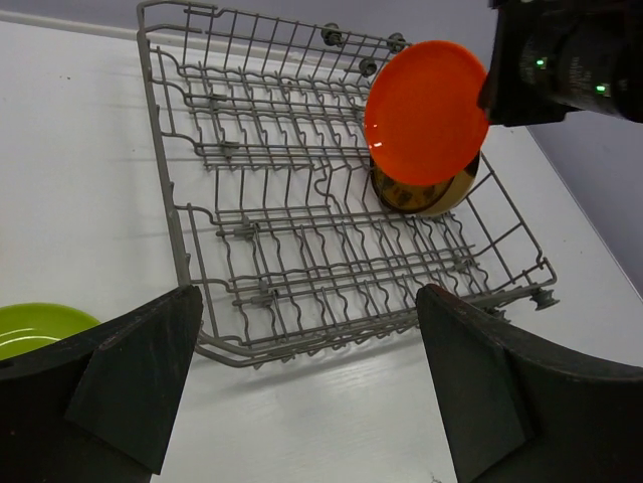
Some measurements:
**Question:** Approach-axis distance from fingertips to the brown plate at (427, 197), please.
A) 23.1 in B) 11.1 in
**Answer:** B)

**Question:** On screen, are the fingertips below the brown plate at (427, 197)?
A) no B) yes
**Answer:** B)

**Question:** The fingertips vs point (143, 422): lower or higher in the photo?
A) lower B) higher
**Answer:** B)

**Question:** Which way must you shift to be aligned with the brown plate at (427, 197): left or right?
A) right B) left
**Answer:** A)

